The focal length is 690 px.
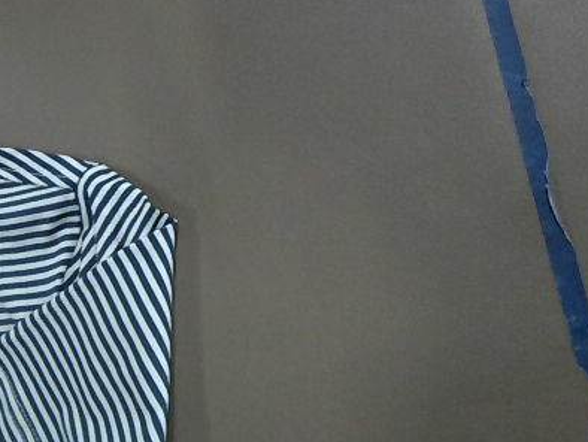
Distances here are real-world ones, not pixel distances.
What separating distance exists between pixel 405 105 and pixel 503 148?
46mm

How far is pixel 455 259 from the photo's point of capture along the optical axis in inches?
11.30

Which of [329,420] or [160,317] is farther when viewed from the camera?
[160,317]

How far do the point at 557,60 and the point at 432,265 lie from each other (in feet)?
0.324

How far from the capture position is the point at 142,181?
340 millimetres

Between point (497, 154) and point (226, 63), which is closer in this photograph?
point (497, 154)

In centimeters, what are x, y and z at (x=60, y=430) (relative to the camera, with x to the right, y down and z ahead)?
(-11.3, 10.1, 34.1)

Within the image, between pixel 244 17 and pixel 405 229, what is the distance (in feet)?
0.423

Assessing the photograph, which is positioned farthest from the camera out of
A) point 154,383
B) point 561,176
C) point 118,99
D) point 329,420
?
point 118,99

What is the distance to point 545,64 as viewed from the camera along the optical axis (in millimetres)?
281

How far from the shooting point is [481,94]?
28.8cm

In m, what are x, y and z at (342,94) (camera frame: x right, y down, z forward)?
(0.022, -0.057, 0.309)

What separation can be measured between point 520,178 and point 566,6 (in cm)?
7.4

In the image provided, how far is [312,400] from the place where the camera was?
30.2 cm

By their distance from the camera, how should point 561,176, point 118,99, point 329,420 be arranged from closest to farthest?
point 561,176 → point 329,420 → point 118,99

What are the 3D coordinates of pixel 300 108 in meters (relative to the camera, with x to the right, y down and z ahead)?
(0.003, -0.052, 0.315)

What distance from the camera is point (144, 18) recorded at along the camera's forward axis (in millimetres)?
347

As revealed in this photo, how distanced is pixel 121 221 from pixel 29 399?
0.101 metres

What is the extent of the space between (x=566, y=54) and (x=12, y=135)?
0.278m

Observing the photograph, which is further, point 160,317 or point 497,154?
point 160,317

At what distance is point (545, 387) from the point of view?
0.893 feet

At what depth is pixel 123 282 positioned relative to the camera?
0.330 metres

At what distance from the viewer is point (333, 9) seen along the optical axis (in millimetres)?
313
